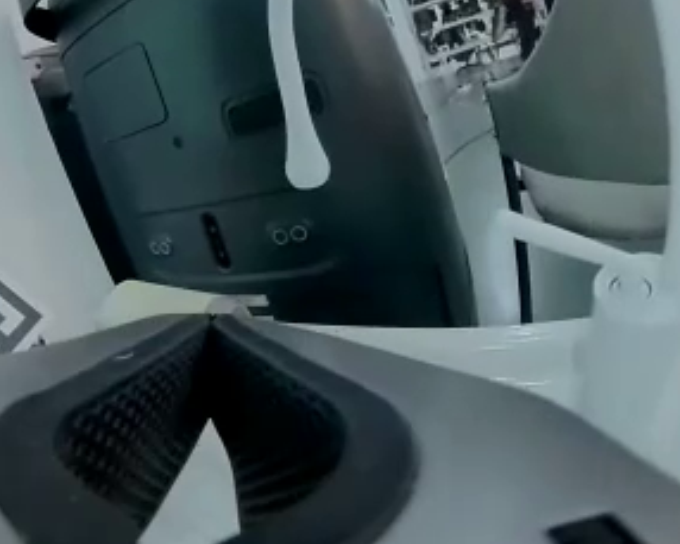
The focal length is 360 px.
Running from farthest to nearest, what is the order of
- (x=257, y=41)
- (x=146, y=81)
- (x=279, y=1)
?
(x=146, y=81) → (x=257, y=41) → (x=279, y=1)

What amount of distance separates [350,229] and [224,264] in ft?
0.640

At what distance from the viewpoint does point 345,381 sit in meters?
0.085

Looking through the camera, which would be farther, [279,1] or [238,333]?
[279,1]

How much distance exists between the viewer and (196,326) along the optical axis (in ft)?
0.353

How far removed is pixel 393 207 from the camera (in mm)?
467

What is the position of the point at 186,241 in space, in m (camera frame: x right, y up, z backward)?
(-0.229, 0.038, -0.521)

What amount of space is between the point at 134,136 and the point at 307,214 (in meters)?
0.284

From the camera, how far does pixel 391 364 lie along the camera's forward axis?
94mm

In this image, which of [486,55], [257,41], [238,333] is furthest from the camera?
[486,55]

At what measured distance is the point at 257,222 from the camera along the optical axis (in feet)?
1.547

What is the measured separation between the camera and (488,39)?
450.2 cm

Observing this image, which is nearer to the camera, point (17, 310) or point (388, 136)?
point (17, 310)

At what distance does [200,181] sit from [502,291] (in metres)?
1.380

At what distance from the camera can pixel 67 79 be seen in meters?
0.426

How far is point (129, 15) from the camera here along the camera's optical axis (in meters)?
0.334

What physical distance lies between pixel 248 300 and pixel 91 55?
454mm

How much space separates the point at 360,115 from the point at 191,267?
0.347 m

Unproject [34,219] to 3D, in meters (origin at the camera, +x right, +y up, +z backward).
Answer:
(-0.456, 0.046, -0.422)

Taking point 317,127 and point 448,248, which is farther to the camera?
point 448,248

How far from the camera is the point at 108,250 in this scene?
0.579m

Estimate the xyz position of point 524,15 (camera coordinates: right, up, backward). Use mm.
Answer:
(2646, 2990, -3911)

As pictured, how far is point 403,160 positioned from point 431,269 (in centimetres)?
16.1
